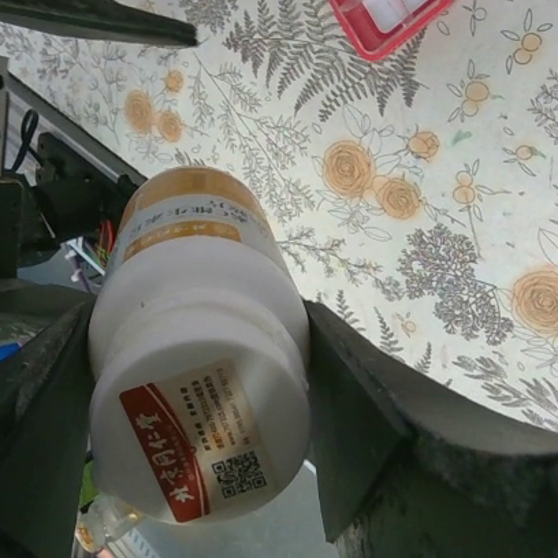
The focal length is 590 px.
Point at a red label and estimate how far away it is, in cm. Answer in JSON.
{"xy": [167, 449], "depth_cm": 10.2}
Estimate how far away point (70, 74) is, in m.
0.597
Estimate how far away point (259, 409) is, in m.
0.101
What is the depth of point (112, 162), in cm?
58.9
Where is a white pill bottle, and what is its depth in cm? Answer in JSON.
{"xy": [200, 335], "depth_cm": 9.8}
